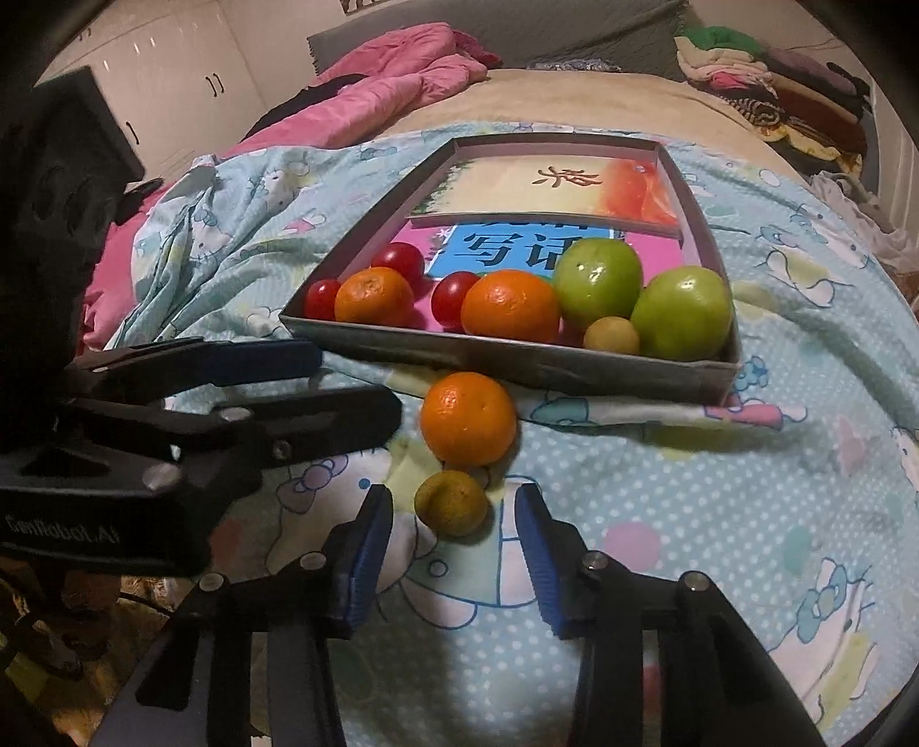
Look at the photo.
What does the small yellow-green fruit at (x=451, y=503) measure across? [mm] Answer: 28 millimeters.
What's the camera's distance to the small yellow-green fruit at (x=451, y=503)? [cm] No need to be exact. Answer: 13 centimeters.
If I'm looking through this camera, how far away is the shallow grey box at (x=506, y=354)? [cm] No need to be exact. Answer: 13 centimeters.
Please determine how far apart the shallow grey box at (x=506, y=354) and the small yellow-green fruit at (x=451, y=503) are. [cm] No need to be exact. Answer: 6 centimeters.
